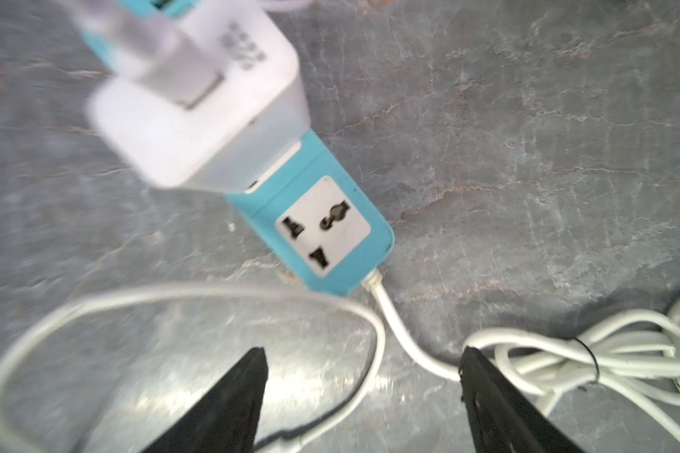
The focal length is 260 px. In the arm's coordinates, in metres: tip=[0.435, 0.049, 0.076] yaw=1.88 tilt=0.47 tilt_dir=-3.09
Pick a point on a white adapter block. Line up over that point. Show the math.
White adapter block: pixel (209, 147)
Going straight down, the gripper lands at: (349, 310)
Error right in the picture ≈ -0.045 m
Error up in the picture ≈ 0.069 m
Picture right, in the arm's axes = (cos(yaw), sin(yaw)) = (cos(1.88), sin(1.88)) = (-0.304, 0.953)
Picture up, in the arm's axes = (-sin(yaw), cos(yaw)) = (-0.953, -0.304)
Move = error right · picture right + error up · picture up = -0.045 · (-0.304, 0.953) + 0.069 · (-0.953, -0.304) = (-0.052, -0.064) m
Target = tip + move = (0.435, 0.049) + (-0.052, -0.064) = (0.383, -0.015) m
Distance to move = √((-0.052)² + (-0.064)²) = 0.082 m
Lined up already (within 0.02 m)? 0.082 ≥ 0.02, so no
